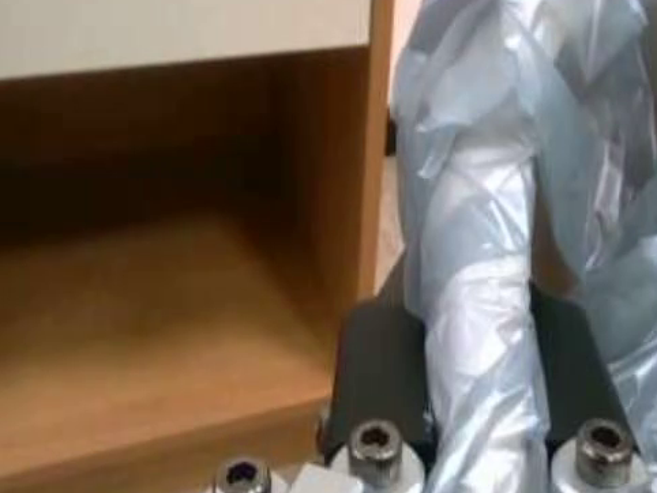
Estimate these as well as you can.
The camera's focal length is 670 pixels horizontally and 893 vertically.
So how far away from us is the point at (464,360) in this picture? 102mm
Is the point at (151,448) set back farther from the camera than the point at (18,300)? nope
What's nearer the camera in this picture, the point at (217,354) or the point at (481,353)? the point at (481,353)
What's the camera depth reading for the point at (149,323)? 541mm
the depth at the point at (29,316)? 542mm
Measure how far the point at (464,360) and the point at (217,354) are from each other. 435mm
